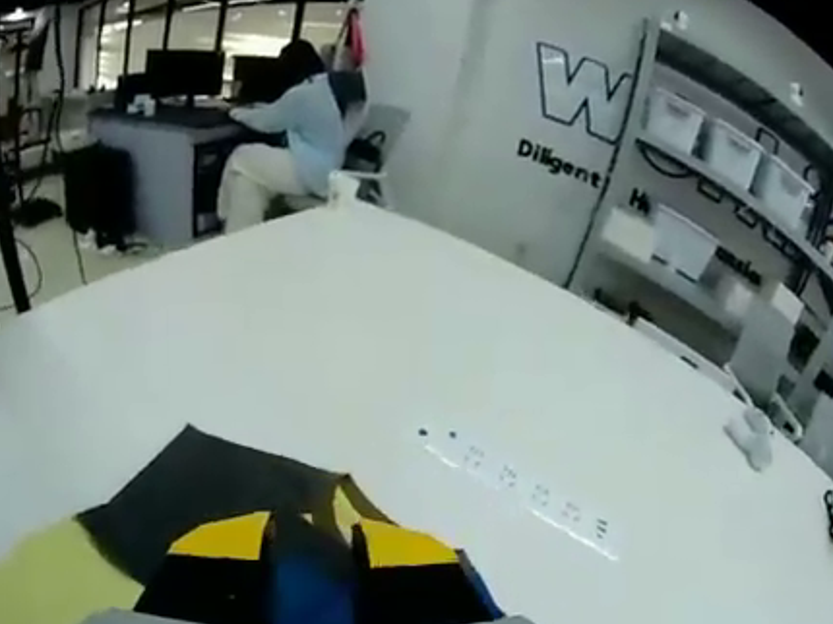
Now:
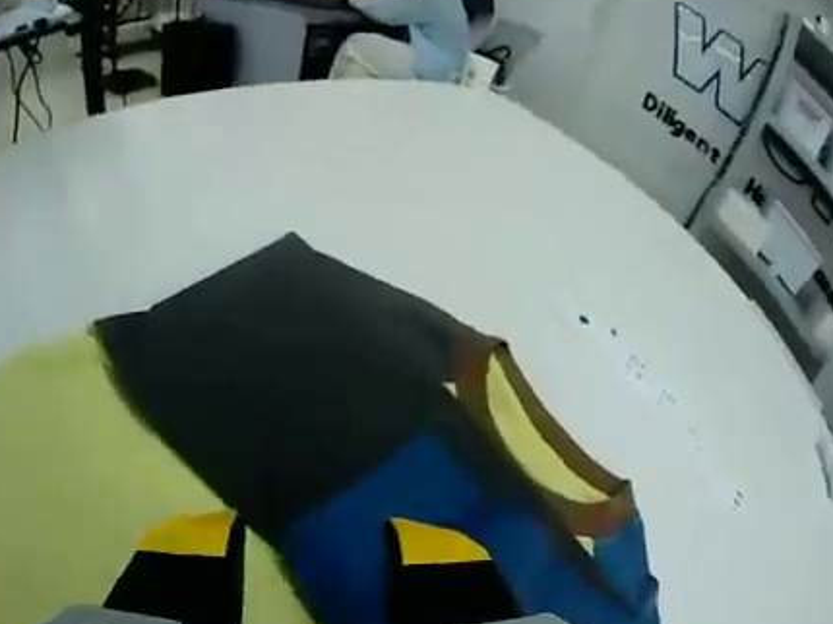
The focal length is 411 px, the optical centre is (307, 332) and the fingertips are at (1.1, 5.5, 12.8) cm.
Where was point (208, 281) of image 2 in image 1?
[141, 474]
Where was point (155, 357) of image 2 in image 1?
[125, 531]
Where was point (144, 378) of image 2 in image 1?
[122, 547]
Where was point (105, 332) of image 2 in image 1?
[85, 520]
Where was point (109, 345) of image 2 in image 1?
[90, 529]
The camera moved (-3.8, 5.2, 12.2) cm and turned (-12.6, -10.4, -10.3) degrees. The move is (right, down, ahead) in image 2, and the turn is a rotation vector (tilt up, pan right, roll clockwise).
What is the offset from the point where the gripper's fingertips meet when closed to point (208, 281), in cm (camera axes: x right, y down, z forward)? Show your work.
Same point in image 1: (141, 474)
Lens distortion: too large to triangulate
Estimated depth ≈ 22.3 cm
Right of the camera = (x - centre x) × depth / focal length = (208 - 307) × 22.3 / 411 = -5.4 cm
Down from the camera = (y - centre y) × depth / focal length = (281 - 332) × 22.3 / 411 = -2.8 cm
From the fingertips = (right, down, depth) - fingertips = (-5.4, -2.8, 22.3) - (1.1, 5.5, 12.8) = (-6.5, -8.3, 9.5) cm
Would closing now pinch that exact spot? no
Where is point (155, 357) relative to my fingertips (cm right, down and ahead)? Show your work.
Same point in image 1: (125, 531)
Lens distortion: too large to triangulate
Estimated depth ≈ 18.4 cm
Right of the camera ≈ -7.1 cm
Down from the camera ≈ 1.2 cm
From the fingertips = (right, down, depth) - fingertips = (-7.1, 1.2, 18.4) - (1.1, 5.5, 12.8) = (-8.2, -4.3, 5.6) cm
Would closing now pinch that exact spot? no
